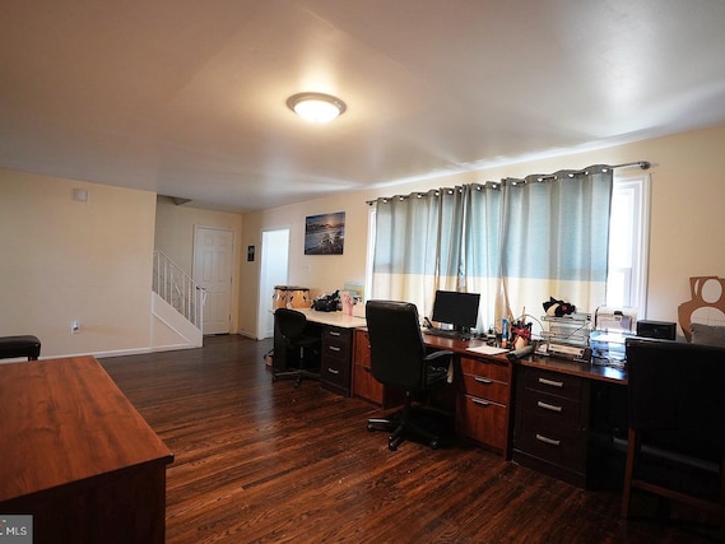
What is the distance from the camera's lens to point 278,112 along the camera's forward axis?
2533 millimetres

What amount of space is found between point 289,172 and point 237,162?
602mm

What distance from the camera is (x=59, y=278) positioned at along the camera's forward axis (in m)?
4.67

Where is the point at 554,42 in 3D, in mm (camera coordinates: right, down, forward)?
(868, -1039, 1687)

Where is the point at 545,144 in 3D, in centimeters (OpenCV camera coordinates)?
(147, -103, 300)

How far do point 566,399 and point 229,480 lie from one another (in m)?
2.18

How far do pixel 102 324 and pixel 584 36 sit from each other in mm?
5946

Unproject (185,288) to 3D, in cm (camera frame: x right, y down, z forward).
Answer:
(-313, 29, 638)

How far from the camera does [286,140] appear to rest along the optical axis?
3.09 m

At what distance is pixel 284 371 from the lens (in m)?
4.53

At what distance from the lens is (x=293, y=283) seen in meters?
6.10

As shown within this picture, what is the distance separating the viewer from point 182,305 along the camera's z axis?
6.30m

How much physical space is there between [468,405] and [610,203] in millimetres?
1899

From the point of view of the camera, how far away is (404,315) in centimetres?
262

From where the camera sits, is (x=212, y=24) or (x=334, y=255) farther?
(x=334, y=255)

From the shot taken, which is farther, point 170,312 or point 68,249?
point 170,312

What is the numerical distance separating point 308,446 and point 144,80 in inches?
104

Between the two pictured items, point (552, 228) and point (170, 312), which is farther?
point (170, 312)

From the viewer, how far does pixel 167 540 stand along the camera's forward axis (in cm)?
170

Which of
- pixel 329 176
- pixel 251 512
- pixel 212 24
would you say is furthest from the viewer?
pixel 329 176

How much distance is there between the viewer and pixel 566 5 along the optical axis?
4.76 feet

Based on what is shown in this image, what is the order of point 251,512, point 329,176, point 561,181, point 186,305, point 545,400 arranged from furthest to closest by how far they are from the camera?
point 186,305 → point 329,176 → point 561,181 → point 545,400 → point 251,512

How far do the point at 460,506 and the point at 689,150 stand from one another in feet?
9.20
